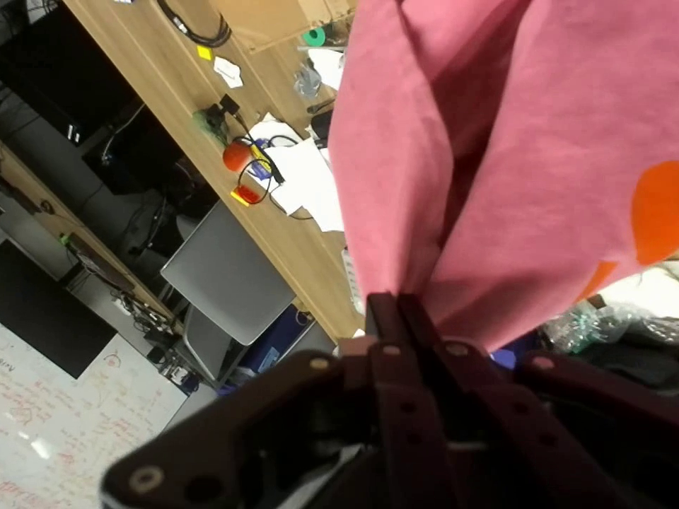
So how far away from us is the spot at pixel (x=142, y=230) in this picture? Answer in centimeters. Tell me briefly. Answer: Close to 348.7 cm.
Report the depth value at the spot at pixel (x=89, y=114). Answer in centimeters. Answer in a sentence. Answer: The depth is 236.3 cm.
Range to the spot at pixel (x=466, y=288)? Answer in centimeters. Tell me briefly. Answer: Depth: 17.0 cm.
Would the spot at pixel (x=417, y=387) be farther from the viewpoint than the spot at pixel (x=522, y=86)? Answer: no
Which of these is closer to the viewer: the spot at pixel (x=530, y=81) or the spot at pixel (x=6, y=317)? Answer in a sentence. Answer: The spot at pixel (x=530, y=81) is nearer.
